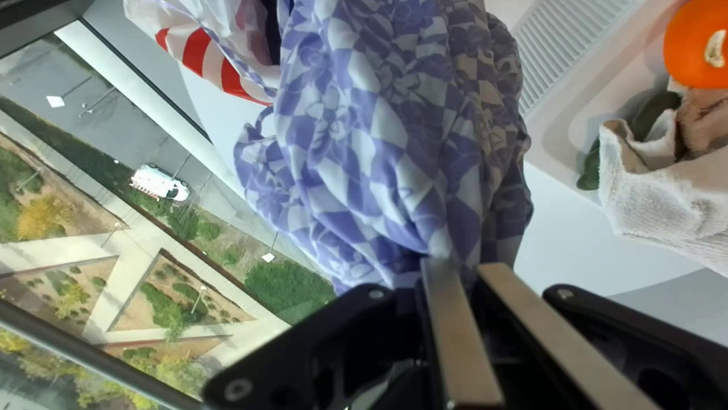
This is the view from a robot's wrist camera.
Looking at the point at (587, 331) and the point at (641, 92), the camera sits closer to the point at (587, 331).
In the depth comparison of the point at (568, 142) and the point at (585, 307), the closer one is the point at (585, 307).
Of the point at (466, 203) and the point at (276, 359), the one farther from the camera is the point at (466, 203).
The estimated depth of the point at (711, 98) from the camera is 13.9 in.
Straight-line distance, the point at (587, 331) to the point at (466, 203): 2.0 in.
